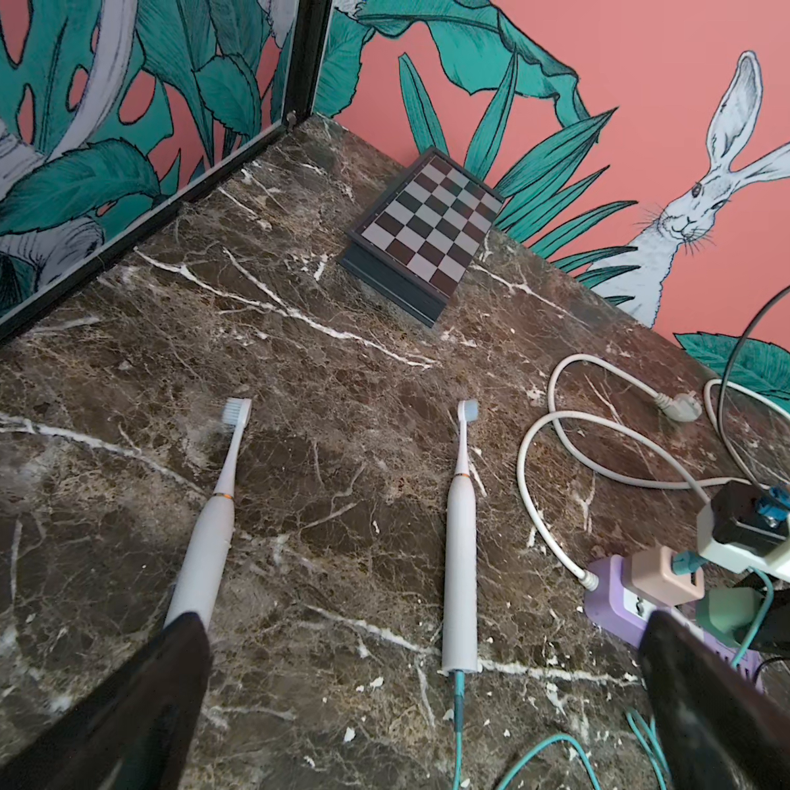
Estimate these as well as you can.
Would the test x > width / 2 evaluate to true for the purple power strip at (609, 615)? yes
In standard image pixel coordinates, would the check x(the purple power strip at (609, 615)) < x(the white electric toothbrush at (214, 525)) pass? no
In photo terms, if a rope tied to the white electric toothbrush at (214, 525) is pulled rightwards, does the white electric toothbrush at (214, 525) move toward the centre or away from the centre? toward the centre
